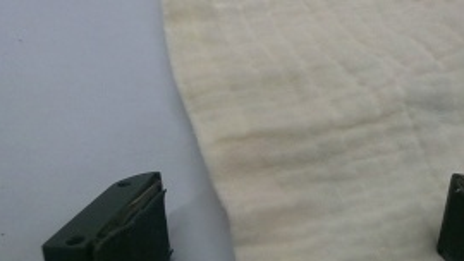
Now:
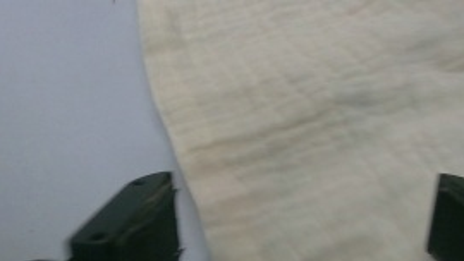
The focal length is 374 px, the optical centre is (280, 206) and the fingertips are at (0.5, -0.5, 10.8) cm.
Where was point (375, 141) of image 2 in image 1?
[449, 156]
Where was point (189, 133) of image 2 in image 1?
[219, 120]
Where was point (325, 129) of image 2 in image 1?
[391, 134]
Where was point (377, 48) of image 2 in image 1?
[456, 41]
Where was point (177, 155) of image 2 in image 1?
[202, 146]
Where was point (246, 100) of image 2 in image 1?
[292, 88]
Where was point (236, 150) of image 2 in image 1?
[278, 146]
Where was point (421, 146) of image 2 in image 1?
out of view
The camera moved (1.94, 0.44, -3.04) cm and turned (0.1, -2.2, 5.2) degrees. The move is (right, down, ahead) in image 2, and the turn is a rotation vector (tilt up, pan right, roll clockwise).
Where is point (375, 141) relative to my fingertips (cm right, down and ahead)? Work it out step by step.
Same point in image 1: (449, 156)
Lens distortion: small
With the camera's turn undone = (449, 156) rotated by (-0.1, 2.2, -5.2) degrees = (461, 140)
Parallax in x = 461 - 375 = 86 px
Pixels from centre = 461 - 280 = 181 px
Depth = (focal length × move right - pixels from centre × move ahead) / parallax = (374 × 1.94 - 181 × (-3.04)) / 86 = (725.56 - (-550.24)) / 86 = 1275.8 / 86 = 14.8 cm
Right of the camera = (x - centre x) × depth / focal length = (375 - 280) × 14.8 / 374 = 3.8 cm
Down from the camera = (y - centre y) × depth / focal length = (141 - 206) × 14.8 / 374 = -2.6 cm
From the fingertips = (right, down, depth) - fingertips = (3.8, -2.6, 14.8) - (0.5, -0.5, 10.8) = (3.3, -2.1, 4.0) cm
Between the fingers? no
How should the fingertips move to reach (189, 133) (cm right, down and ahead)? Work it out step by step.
Same point in image 1: (219, 120)
Lens distortion: small
With the camera's turn undone = (219, 120) rotated by (-0.1, 2.2, -5.2) degrees = (226, 126)
Parallax in x = 226 - 189 = 37 px
Pixels from centre = 226 - 280 = -54 px
Depth = (focal length × move right - pixels from centre × move ahead) / parallax = (374 × 1.94 - (-54) × (-3.04)) / 37 = (725.56 - 164.16) / 37 = 561.4 / 37 = 15.2 cm
Right of the camera = (x - centre x) × depth / focal length = (189 - 280) × 15.2 / 374 = -3.7 cm
Down from the camera = (y - centre y) × depth / focal length = (133 - 206) × 15.2 / 374 = -3.0 cm
From the fingertips = (right, down, depth) - fingertips = (-3.7, -3.0, 15.2) - (0.5, -0.5, 10.8) = (-4.2, -2.5, 4.4) cm
Between the fingers? no
